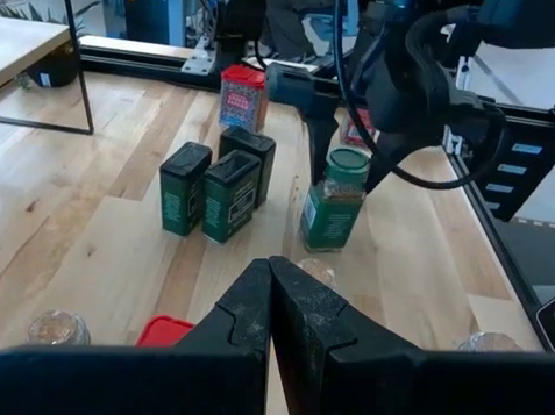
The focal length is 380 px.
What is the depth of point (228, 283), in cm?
36.4
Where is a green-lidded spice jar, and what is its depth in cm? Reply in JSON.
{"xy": [184, 166], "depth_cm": 36.0}
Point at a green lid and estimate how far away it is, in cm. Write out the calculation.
Position in the image: (347, 170)
Endpoints: (328, 163), (368, 167)
Size in the image = √((368 − 328)² + (167 − 163)²) = 40 px
Physical size ≈ 3.8 cm
Distance = focal length × physical size ÷ size in the image = 380 × 3.8 ÷ 40 = 36.1 cm
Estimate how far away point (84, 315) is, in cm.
32.7
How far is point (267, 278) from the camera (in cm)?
8.8
